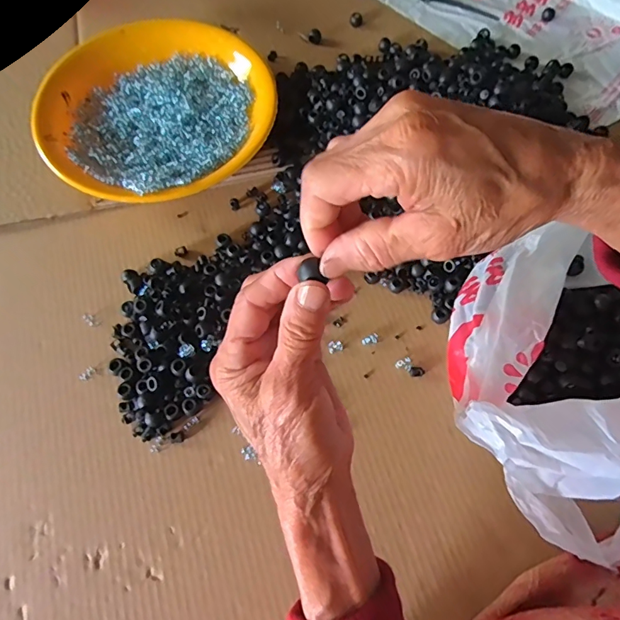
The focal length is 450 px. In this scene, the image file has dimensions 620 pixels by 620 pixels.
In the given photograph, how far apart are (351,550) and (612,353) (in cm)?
24.6

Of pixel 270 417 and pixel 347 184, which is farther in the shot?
pixel 270 417

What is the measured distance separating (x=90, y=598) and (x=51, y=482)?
3.67 inches

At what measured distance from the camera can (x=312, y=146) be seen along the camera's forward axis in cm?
48.5

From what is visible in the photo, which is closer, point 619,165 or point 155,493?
point 619,165

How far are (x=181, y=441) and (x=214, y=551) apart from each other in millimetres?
88

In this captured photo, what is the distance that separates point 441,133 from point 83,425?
363 millimetres

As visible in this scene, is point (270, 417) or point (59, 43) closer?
point (270, 417)

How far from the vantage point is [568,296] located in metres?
0.358

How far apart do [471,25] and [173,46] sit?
368mm

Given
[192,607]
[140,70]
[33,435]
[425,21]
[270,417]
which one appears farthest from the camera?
[425,21]

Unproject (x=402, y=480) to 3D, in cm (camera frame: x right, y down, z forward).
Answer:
(7.6, 13.9, 36.7)

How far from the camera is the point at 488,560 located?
1.143 ft

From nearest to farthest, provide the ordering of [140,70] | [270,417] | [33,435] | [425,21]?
[270,417] → [33,435] → [140,70] → [425,21]

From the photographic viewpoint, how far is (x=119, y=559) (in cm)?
34.3

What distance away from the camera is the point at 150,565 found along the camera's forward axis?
0.341m

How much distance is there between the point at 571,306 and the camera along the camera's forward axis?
35.4 cm

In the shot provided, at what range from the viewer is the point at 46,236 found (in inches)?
17.65

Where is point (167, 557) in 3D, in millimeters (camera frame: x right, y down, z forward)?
(-109, 188, 344)

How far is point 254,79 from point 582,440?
456 mm

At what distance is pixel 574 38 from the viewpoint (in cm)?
56.4

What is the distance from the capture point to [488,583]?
34.2cm

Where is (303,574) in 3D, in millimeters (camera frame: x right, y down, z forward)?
(-4, 137, 234)
